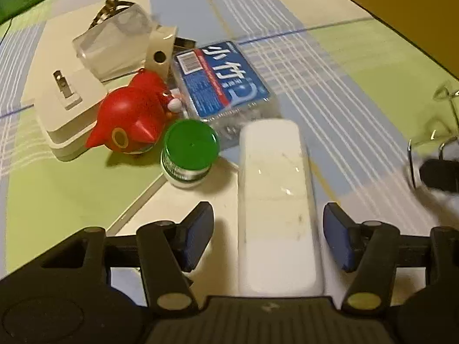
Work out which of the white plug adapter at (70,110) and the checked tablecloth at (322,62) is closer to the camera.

The white plug adapter is nearer.

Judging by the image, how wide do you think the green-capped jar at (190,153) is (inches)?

1.2 inches wide.

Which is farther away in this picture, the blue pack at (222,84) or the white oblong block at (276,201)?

The more distant is the blue pack.

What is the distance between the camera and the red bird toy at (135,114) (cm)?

It's 18.4 centimeters away.

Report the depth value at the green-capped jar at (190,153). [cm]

Its depth is about 17.1 centimeters.

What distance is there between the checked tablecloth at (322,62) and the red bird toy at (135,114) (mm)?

Estimated: 169 millimeters.

